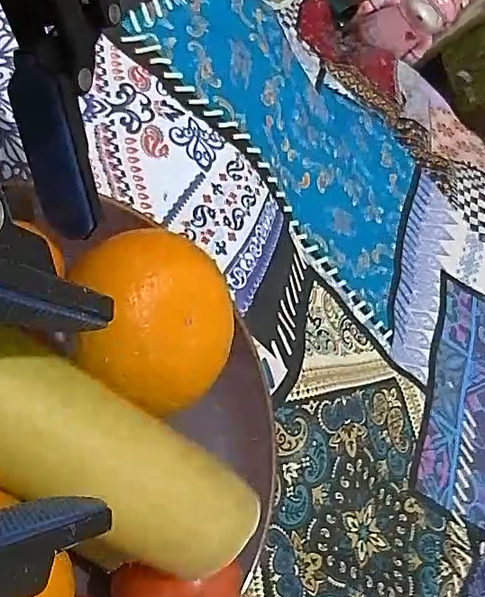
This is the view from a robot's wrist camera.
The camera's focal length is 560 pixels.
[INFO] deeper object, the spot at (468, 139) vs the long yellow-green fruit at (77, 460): the spot at (468, 139)
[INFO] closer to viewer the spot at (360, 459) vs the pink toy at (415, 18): the spot at (360, 459)
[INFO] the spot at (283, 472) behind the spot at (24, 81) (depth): 118 mm
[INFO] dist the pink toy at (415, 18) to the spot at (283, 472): 855 mm
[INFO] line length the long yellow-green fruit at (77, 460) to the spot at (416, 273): 347 mm
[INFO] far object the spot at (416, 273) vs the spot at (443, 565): the spot at (416, 273)
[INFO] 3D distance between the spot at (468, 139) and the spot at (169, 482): 1021 mm
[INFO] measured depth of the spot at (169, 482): 135 mm
